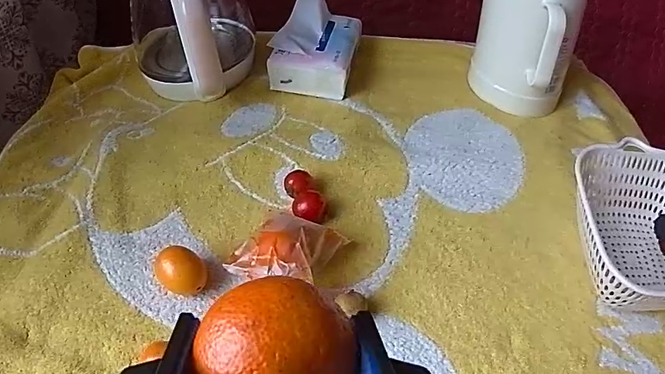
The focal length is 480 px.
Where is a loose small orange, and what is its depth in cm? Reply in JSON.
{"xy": [180, 268], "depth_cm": 36.7}
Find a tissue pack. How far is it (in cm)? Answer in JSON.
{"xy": [315, 57], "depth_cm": 52.5}
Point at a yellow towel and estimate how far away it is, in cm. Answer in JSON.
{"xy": [473, 235], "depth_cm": 40.3}
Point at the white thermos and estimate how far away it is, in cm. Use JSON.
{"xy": [532, 3], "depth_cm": 41.9}
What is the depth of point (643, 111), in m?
0.873
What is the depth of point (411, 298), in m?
0.367
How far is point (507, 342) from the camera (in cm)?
33.0
